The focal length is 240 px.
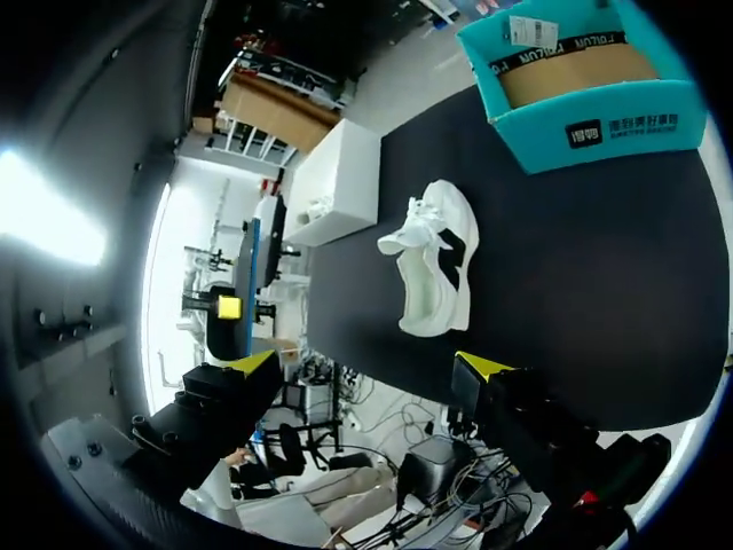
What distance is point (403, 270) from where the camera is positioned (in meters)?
0.410

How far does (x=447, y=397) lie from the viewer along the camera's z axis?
1.315ft

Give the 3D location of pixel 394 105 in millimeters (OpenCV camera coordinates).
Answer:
(269, -1708, 2095)

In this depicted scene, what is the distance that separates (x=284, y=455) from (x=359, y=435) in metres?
0.924

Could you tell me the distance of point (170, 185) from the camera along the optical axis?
140.83 inches

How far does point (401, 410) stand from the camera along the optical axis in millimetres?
1416

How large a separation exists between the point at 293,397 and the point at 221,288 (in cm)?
187.7

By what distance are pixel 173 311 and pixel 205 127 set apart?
12.355 ft

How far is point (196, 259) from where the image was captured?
1415 mm

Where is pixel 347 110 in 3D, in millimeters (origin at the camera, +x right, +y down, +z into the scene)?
(-310, -2357, 3015)

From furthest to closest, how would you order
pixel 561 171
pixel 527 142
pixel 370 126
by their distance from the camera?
pixel 370 126 → pixel 561 171 → pixel 527 142

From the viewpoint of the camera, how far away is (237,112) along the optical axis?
8.927 ft

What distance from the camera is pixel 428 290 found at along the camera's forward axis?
0.431 metres

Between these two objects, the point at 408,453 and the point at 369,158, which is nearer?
the point at 369,158

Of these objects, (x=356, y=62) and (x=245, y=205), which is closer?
(x=356, y=62)

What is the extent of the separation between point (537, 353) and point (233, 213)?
17.712 feet

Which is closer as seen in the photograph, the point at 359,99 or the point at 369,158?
the point at 369,158

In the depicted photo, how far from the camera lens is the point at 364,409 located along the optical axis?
1.703 meters

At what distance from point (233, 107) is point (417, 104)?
2741 mm

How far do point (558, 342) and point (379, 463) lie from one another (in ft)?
5.708

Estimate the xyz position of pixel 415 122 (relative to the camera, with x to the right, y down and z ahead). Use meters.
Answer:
(0.130, -0.414, 0.578)

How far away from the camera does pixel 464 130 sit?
1.453 ft

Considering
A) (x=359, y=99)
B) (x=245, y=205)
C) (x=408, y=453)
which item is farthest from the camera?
(x=245, y=205)
